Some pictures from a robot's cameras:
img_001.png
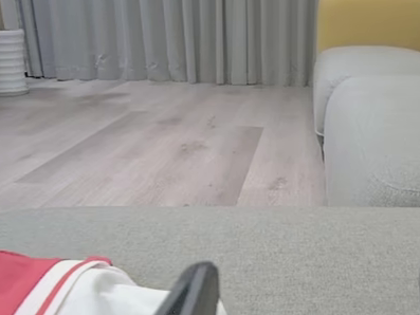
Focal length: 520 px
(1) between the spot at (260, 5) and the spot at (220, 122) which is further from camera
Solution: the spot at (260, 5)
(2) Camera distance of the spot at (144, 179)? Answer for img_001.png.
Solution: 1.79 m
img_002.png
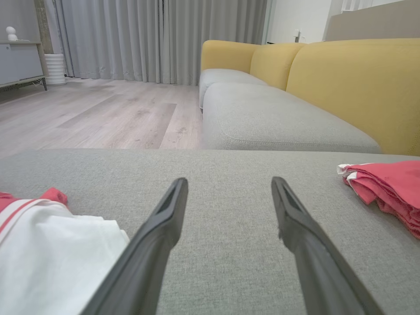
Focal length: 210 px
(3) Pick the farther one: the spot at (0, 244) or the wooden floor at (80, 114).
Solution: the wooden floor at (80, 114)
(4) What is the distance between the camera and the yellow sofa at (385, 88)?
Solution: 0.70 m
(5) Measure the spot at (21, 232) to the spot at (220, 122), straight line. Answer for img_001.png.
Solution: 2.18 m
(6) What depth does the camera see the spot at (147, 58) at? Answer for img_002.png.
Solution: 3.38 m
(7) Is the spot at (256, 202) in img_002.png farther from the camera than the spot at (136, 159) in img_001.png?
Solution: no
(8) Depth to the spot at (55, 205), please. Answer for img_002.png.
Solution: 0.20 m
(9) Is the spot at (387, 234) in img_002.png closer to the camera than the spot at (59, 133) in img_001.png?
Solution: yes
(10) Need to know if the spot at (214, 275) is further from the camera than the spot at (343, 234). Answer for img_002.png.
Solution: no
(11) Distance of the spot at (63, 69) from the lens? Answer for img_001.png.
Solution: 4.01 m
